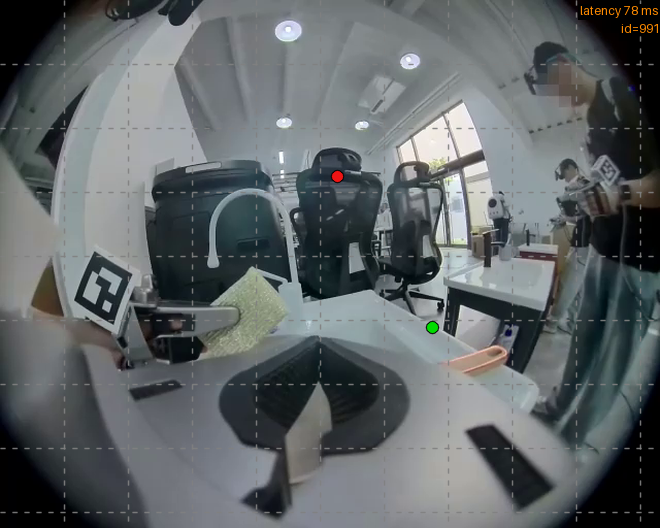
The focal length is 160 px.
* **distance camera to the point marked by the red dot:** 67cm.
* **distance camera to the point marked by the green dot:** 26cm.
